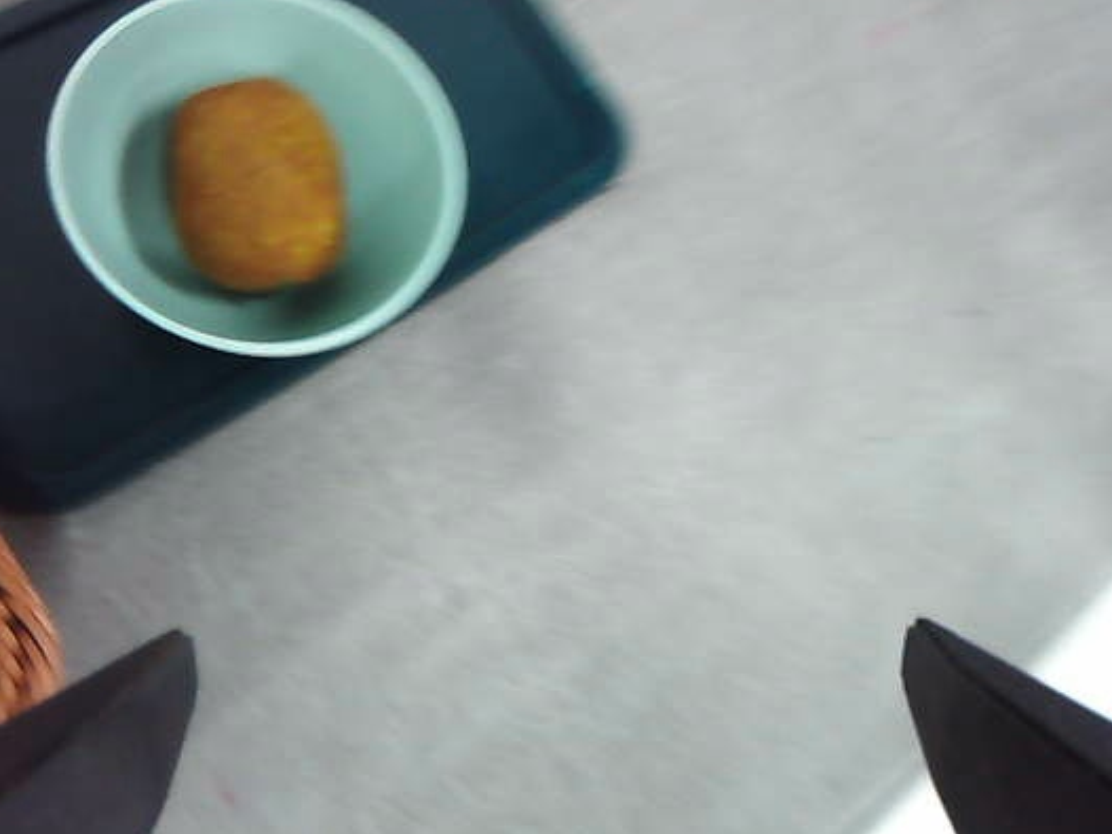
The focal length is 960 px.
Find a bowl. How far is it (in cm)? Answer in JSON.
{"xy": [207, 34], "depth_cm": 31.7}
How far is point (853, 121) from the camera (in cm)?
42.6
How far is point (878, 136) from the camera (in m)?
0.427
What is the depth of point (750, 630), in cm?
36.7
